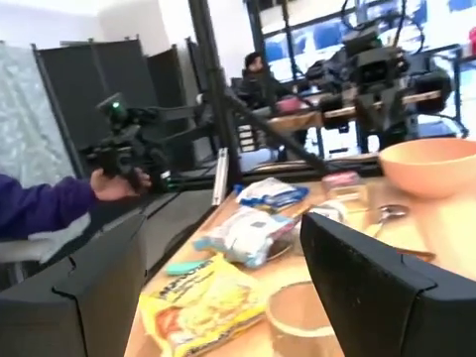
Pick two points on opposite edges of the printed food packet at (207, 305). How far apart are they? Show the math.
Actual size ≈ 13.2 cm
Opposite edges: (151, 335), (255, 281)
Size in pixels = √((255 − 151)² + (335 − 281)²) = 117 px
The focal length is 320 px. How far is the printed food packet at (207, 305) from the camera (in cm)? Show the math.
Depth = focal length × actual size ÷ size in pixels = 320 × 13.2 ÷ 117 = 36.1 cm
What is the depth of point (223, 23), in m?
3.594
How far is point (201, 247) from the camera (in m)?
0.504
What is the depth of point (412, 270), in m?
0.066
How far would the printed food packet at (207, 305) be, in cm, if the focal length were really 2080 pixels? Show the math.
Depth = focal length × actual size ÷ size in pixels = 2080 × 13.2 ÷ 117 = 234.7 cm
